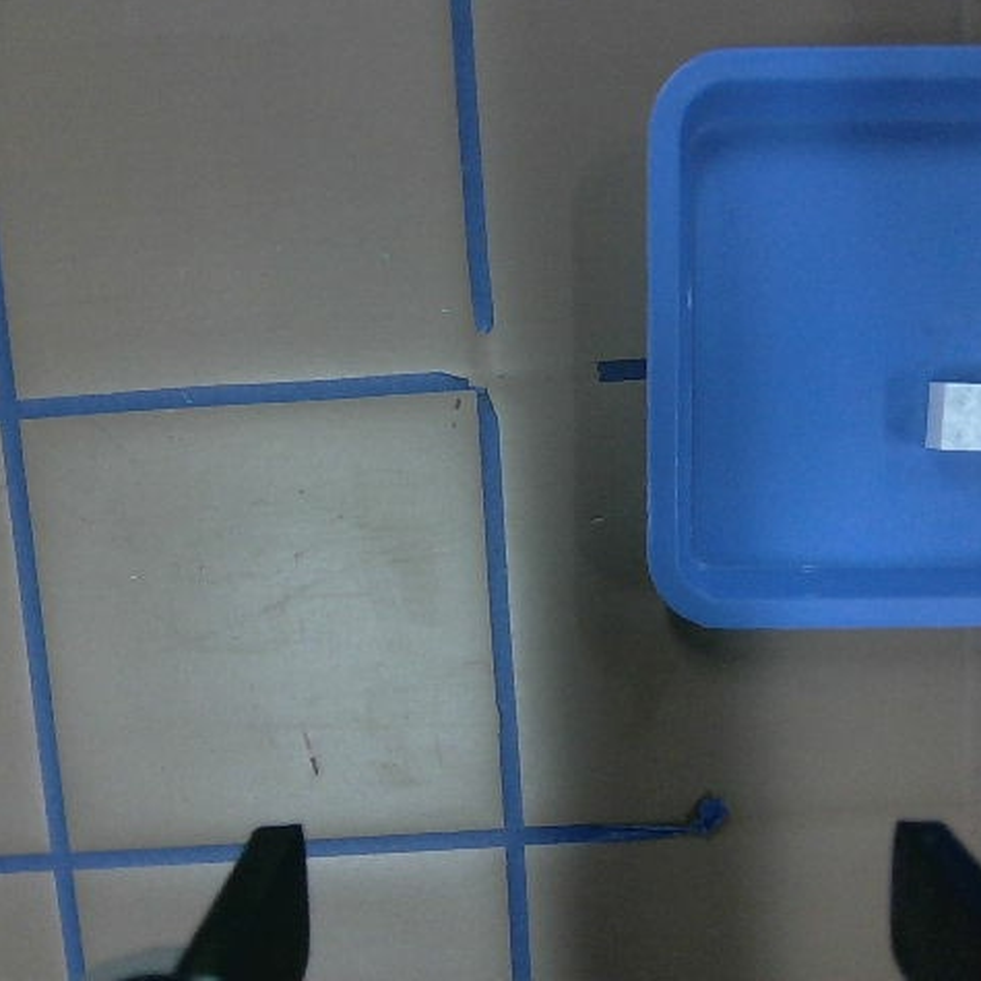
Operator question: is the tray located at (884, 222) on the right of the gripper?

yes

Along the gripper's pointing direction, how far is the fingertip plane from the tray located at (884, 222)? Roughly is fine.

roughly 32 centimeters

